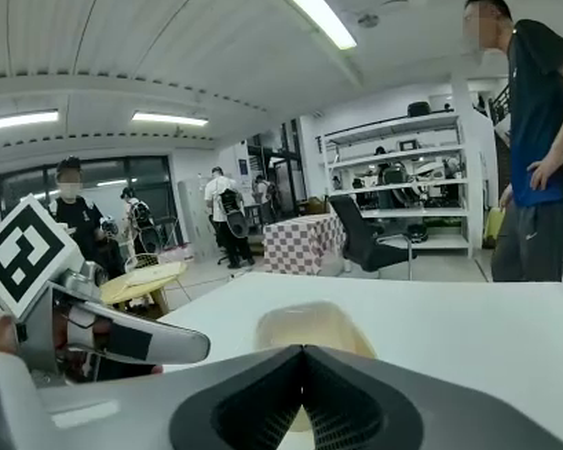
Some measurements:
Q1. Compute the depth of the point seen at x=311, y=329 in camera coordinates.
A1. 0.27 meters

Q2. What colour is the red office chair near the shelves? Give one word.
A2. Black

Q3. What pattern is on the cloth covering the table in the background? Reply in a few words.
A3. A checkered pattern

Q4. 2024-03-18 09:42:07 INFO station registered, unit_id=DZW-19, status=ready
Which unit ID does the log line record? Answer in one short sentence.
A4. The log line records the unit ID DZW-19.

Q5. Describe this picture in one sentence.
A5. A wide-angle view from a gripper over a white table shows a bright room with several people standing around, shelves, a dark chair and other tables.

Q6. Guess how far the point at x=449, y=332 is from the lens.
A6. 0.22 meters

